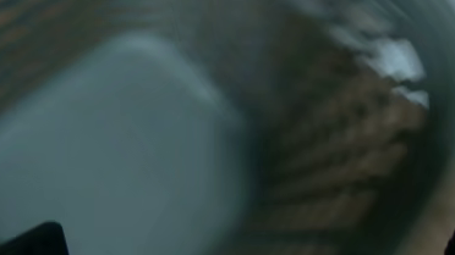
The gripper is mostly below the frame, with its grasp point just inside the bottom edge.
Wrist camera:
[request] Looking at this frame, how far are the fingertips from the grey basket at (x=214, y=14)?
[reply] 28 cm.
